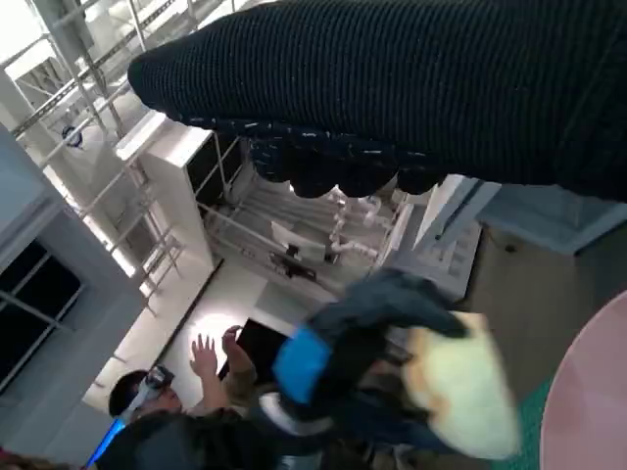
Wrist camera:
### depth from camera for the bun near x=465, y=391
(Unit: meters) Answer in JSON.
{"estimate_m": 0.206}

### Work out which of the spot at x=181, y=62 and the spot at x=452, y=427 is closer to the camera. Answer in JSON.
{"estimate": "spot at x=181, y=62"}

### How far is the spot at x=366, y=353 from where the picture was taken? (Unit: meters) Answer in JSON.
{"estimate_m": 0.231}

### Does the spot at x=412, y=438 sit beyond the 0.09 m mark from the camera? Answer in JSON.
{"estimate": true}

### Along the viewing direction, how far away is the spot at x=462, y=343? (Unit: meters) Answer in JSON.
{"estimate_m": 0.215}

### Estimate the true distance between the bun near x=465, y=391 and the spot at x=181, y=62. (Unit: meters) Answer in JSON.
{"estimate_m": 0.201}

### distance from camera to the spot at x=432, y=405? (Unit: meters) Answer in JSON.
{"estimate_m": 0.214}

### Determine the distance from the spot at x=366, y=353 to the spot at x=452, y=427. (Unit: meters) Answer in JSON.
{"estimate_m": 0.058}

